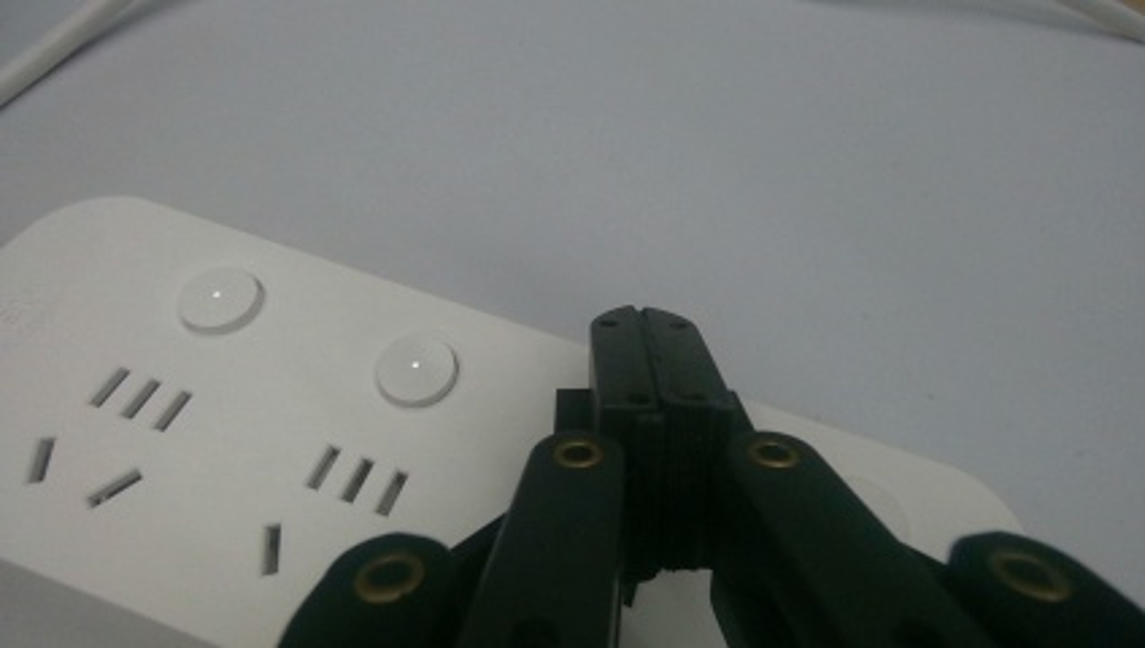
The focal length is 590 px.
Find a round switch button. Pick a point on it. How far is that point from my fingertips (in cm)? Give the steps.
Where the fingertips would meet: pixel (618, 358), depth ≈ 11.2 cm
Round switch button: pixel (414, 371), depth ≈ 10.9 cm
Forward = object depth - fingertip depth = 10.9 - 11.2 = -0.3 cm
Right of the fingertips ≈ -3.8 cm
Down from the fingertips ≈ 0.2 cm
Distance = √(forward² + right² + down²) = √((-0.3)² + (-3.8)² + 0.2²) = 3.8 cm
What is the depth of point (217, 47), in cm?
20.3
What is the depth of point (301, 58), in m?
0.204
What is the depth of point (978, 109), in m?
0.222
